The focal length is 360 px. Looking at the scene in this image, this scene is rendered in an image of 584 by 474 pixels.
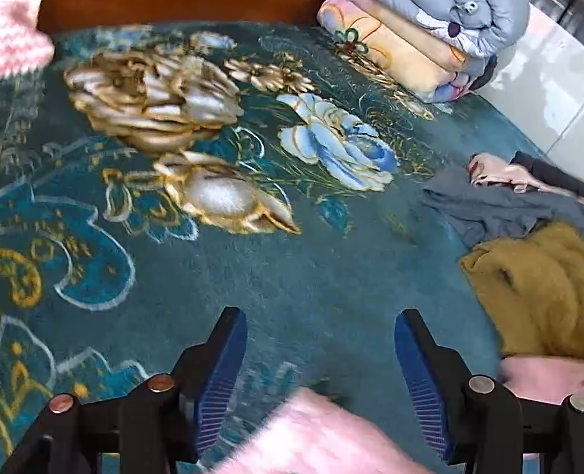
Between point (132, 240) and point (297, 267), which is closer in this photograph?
point (132, 240)

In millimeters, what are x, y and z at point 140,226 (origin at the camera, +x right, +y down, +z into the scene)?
(-106, -7, 232)

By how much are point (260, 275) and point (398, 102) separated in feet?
1.875

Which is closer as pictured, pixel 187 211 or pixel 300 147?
pixel 187 211

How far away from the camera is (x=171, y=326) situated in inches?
7.65

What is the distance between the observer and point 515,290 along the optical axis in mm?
344

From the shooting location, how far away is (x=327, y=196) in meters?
0.352

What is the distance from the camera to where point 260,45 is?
56.1 centimetres

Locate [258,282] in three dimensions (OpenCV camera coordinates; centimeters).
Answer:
(-2.3, 3.2, 24.5)

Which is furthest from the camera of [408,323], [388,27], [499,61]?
[499,61]

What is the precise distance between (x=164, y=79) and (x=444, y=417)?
1.353ft

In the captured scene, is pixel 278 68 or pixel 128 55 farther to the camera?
pixel 278 68

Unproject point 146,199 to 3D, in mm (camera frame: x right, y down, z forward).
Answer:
(-109, -27, 250)

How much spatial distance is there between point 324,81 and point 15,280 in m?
0.538

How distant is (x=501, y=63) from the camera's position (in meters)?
1.317

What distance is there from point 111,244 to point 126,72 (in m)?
0.240

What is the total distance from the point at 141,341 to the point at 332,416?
0.359ft

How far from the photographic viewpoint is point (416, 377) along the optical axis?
9.2 cm

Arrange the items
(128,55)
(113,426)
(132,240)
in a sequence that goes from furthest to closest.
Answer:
(128,55), (132,240), (113,426)

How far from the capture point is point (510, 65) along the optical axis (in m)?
1.296

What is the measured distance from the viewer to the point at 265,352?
0.208 meters

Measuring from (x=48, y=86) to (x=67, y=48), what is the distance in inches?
4.05

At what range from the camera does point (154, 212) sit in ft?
0.805
